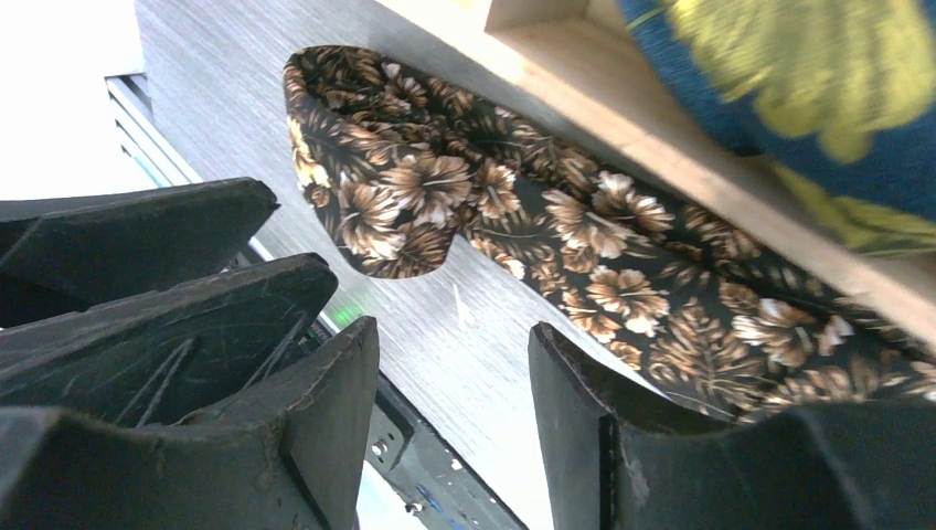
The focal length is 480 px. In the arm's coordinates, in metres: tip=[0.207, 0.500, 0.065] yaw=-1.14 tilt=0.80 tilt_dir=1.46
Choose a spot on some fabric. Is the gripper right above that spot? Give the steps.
Fabric: at (427, 166)
Going straight down, the gripper lands at: (530, 278)
Error right in the picture ~ -0.018 m
Error up in the picture ~ 0.047 m
Picture right, in the arm's axes = (cos(yaw), sin(yaw)) = (cos(-1.14), sin(-1.14)) = (0.418, -0.909)
Picture up, in the arm's axes = (-sin(yaw), cos(yaw)) = (0.909, 0.418)
Move = error right * picture right + error up * picture up = -0.018 * (0.418, -0.909) + 0.047 * (0.909, 0.418) = (0.035, 0.036) m
Goal = tip + move = (0.207, 0.500) + (0.035, 0.036) = (0.242, 0.536) m
Distance to move = sqrt(0.035**2 + 0.036**2) = 0.050 m
Lined up (within 0.02 m)? 0.050 >= 0.02, so no
